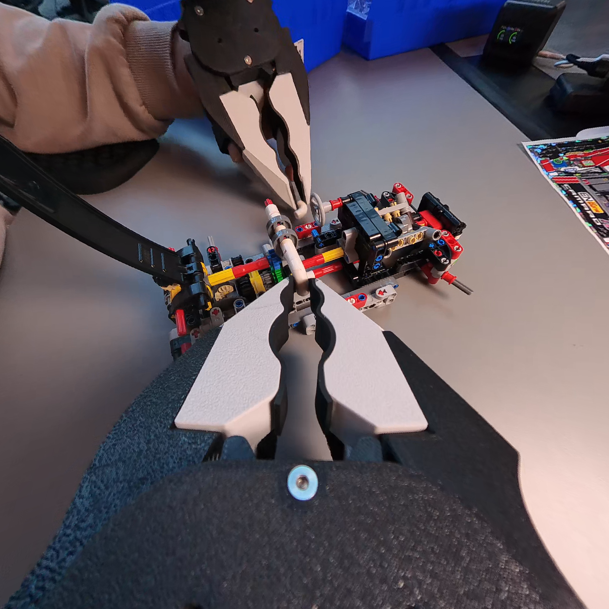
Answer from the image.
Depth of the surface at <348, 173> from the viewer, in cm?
28.1 centimetres

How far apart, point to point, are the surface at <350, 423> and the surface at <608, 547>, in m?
0.167 metres

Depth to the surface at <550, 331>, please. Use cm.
17.8 centimetres

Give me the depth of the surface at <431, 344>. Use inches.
7.0 inches

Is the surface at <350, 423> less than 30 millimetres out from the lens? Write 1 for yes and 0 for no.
0

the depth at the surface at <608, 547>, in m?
0.123 metres

